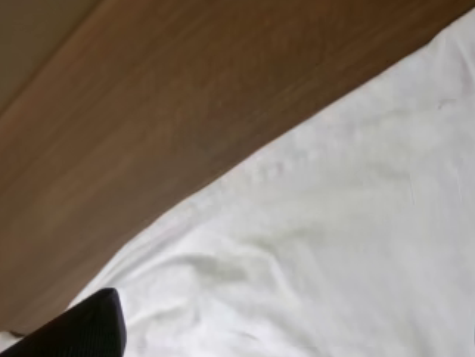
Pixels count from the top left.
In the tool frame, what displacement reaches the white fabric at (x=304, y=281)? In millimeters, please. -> Left 5 millimetres / down 128 millimetres / forward 157 millimetres
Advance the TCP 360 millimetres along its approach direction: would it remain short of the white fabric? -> No
